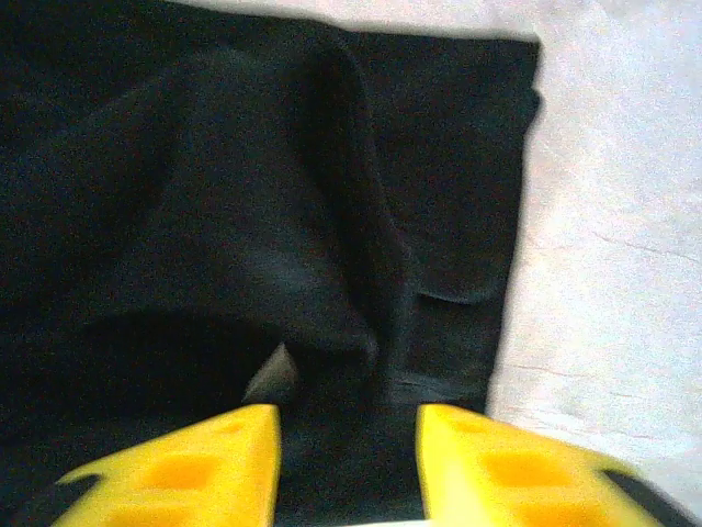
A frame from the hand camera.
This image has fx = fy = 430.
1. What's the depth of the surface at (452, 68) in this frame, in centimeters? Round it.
about 21 centimeters
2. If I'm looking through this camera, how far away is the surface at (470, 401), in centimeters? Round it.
about 23 centimeters
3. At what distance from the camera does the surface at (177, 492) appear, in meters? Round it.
about 0.06 meters
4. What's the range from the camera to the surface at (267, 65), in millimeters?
about 190 millimeters
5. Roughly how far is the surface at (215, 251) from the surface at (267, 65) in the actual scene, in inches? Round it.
about 3 inches
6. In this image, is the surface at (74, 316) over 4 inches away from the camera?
yes
